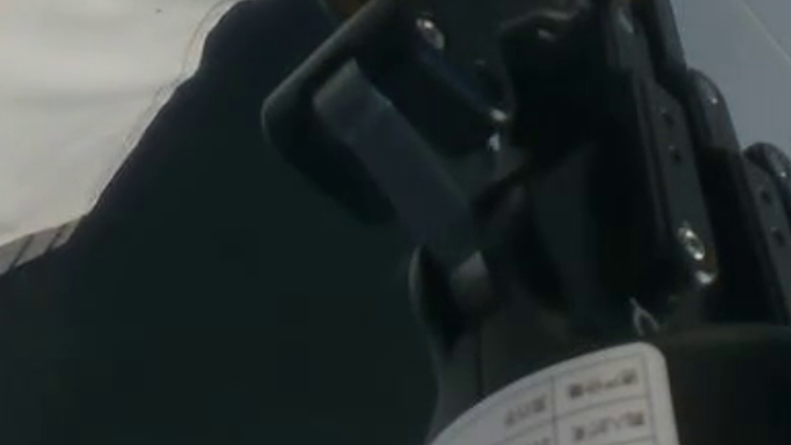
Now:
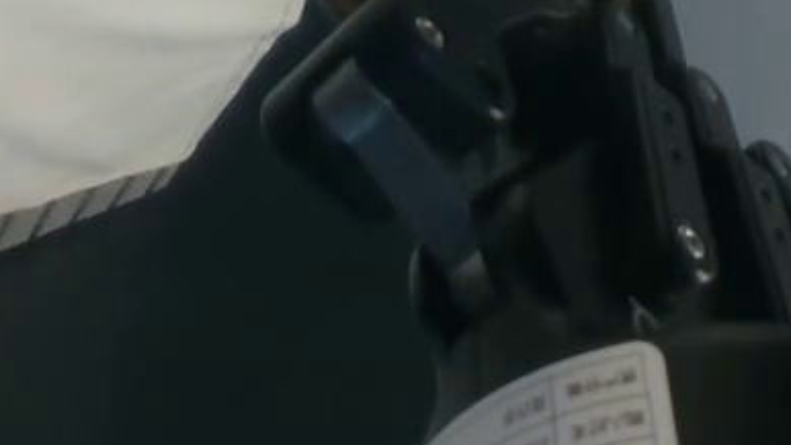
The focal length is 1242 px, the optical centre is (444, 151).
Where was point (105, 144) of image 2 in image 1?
[8, 205]
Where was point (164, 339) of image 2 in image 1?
[75, 396]
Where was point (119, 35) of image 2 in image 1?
[23, 97]
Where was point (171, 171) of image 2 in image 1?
[71, 227]
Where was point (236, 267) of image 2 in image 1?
[143, 318]
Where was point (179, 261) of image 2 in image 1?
[85, 316]
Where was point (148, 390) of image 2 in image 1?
out of view
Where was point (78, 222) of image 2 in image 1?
out of view
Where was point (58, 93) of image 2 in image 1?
out of view
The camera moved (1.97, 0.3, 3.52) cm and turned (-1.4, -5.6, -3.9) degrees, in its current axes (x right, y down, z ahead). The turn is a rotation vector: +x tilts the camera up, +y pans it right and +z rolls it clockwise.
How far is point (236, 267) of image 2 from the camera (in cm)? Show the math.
Same point in image 1: (143, 318)
Lens distortion: small
With the camera's turn undone = (143, 318) rotated by (1.4, 5.6, 3.9) degrees = (260, 268)
Parallax in x = 260 − 236 = 24 px
Pixels from centre = 260 − 444 = -184 px
Depth = (focal length × move right − pixels from centre × move ahead) / parallax = (1242 × 1.97 − (-184) × 3.52) / 24 = (2446.74 − (-647.68)) / 24 = 3094.42 / 24 = 128.9 cm
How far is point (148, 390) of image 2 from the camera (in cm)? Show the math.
Same point in image 1: out of view, so can't triangulate
Estimated depth ≈ 116.1 cm
